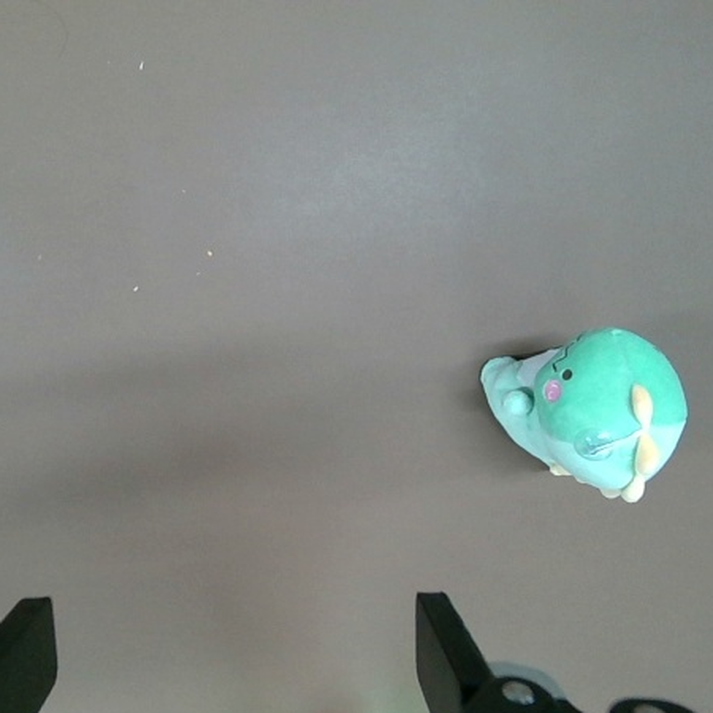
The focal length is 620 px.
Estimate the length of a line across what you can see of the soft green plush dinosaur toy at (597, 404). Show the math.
True size ≈ 13.8 cm
Endpoints: (531, 357), (669, 456)
Size in the image = √((669 − 531)² + (456 − 357)²) = 170 px
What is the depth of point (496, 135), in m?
0.561
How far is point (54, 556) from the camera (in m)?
0.664
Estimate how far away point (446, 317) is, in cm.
59.8
